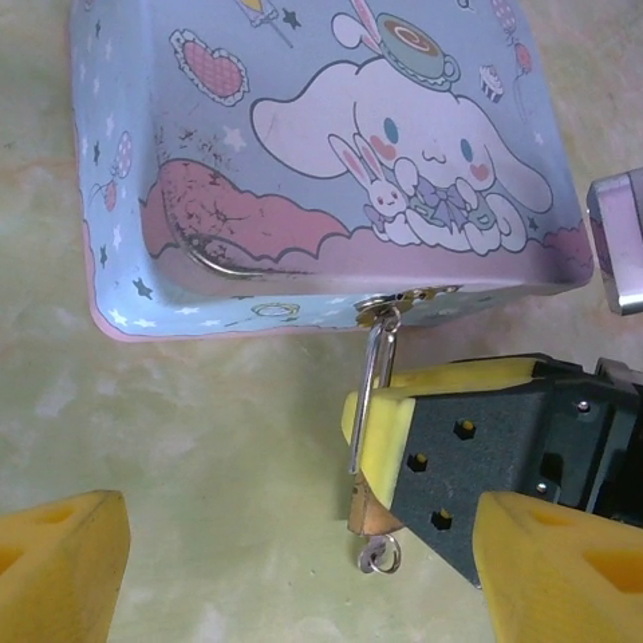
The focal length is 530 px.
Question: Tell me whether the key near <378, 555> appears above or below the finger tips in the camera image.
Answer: below

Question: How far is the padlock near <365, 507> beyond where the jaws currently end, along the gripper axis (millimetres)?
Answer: 66 mm

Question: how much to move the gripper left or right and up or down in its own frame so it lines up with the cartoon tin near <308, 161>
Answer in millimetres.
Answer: right: 1 mm; up: 44 mm

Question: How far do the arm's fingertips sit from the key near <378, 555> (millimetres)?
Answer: 126 mm

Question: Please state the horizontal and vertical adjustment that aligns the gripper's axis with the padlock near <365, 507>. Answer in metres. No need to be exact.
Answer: right: 0.02 m; down: 0.08 m

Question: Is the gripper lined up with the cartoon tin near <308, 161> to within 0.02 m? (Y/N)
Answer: N

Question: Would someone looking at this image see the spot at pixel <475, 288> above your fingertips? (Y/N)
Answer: Y

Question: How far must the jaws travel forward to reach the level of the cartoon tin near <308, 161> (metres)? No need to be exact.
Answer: 0.06 m

